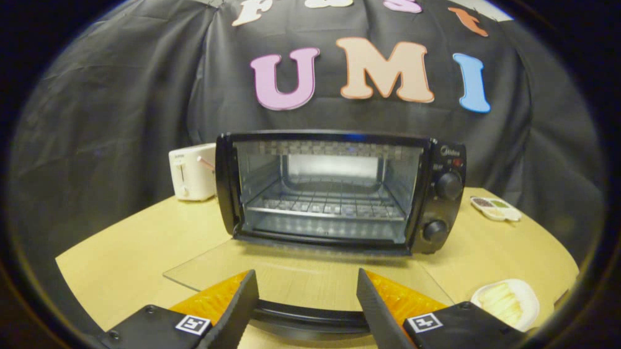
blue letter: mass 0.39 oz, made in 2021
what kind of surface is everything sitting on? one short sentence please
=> it's all on a light wood-coloured table.
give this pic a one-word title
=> countertop
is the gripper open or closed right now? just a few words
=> open, fingers apart
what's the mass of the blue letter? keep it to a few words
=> 0.39 oz
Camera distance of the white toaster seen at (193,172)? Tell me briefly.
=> Close to 470 millimeters.
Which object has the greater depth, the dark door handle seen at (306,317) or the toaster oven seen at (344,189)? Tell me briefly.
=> The toaster oven is further away.
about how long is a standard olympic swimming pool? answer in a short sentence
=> an olympic pool is 50 metres long.
